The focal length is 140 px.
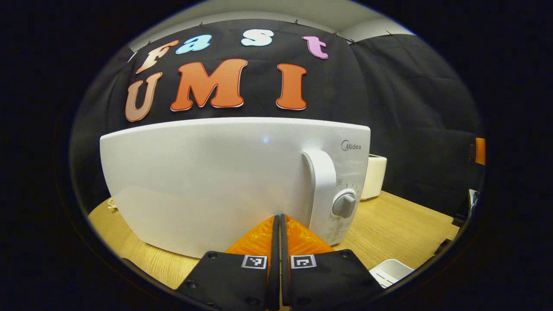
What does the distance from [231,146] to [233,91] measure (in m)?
0.557

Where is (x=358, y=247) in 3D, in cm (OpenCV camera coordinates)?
(16.5, 20.5, 18.0)

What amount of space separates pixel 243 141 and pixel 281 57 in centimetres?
74.1

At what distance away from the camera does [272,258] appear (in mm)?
66

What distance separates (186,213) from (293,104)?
2.068 feet

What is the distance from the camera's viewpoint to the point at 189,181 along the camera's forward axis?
0.390ft

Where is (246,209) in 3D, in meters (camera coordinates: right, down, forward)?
(-0.031, 0.063, 0.135)

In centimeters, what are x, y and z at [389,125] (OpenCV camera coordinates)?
(64.9, -20.7, 57.4)

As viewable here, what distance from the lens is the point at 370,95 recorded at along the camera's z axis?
1.974 ft

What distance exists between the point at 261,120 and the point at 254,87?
557 millimetres

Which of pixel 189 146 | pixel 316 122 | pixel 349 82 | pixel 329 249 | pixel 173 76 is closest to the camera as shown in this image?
pixel 329 249

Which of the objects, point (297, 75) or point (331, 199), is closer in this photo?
point (331, 199)

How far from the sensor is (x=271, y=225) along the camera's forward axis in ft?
0.386

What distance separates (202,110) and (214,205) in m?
0.566

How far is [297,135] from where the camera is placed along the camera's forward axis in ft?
0.432

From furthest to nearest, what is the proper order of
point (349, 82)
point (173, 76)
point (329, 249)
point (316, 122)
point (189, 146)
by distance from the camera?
point (349, 82) > point (173, 76) > point (316, 122) > point (189, 146) > point (329, 249)

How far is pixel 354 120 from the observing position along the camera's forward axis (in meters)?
0.624

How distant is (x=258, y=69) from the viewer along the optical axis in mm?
553

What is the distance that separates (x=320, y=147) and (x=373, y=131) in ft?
2.112

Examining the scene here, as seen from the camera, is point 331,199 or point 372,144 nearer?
point 331,199

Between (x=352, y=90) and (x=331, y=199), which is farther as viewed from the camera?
(x=352, y=90)

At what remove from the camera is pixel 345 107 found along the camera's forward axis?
0.623 meters

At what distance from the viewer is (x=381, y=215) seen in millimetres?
274
